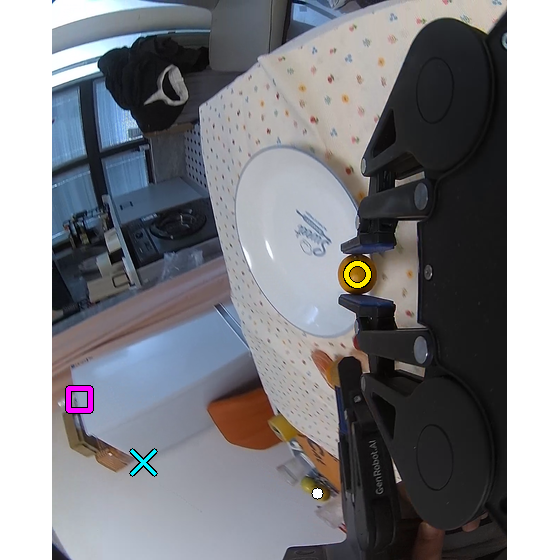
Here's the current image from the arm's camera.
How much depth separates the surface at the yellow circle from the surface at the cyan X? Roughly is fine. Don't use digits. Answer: ninety centimetres
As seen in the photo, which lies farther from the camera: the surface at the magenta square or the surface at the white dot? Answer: the surface at the magenta square
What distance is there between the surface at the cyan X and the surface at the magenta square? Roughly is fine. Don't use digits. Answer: fifty-eight centimetres
